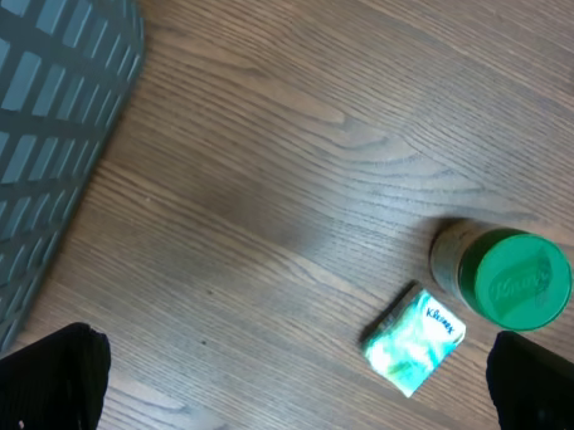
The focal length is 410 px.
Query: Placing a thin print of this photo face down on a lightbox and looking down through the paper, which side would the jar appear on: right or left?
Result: Left.
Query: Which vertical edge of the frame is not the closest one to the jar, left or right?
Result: Left.
